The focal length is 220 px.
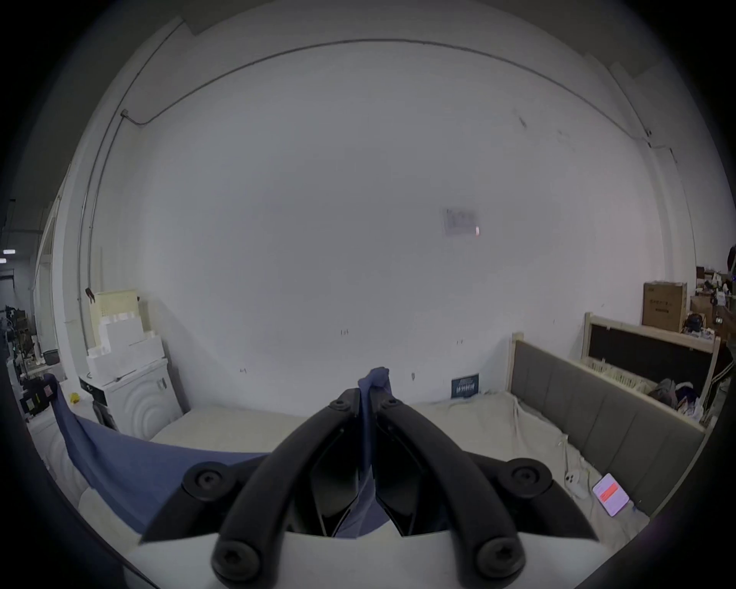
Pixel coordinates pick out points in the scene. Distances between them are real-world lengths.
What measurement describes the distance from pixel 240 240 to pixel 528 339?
1830mm

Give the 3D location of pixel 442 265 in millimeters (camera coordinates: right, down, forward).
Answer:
(388, -154, 1088)

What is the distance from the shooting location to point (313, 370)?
111.4 cm

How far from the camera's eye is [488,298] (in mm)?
1100

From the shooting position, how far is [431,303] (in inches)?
43.31

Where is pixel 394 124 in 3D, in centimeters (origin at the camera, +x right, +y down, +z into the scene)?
(15.2, -100.1, 102.6)

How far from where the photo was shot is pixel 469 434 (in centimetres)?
76.4

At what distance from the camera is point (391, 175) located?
1053 millimetres

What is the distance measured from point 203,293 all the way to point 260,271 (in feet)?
1.46

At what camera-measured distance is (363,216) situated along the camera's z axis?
1069 millimetres

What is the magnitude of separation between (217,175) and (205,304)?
0.83 meters

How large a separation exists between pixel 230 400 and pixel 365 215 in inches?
55.49

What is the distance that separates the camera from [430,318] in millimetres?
1104

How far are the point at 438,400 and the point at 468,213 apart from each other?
3.506 feet

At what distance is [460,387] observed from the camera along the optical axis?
1125mm

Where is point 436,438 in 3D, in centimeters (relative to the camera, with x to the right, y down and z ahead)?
(2.3, 4.8, 6.0)

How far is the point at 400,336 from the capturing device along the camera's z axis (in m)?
1.11

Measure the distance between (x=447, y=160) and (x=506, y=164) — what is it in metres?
0.43
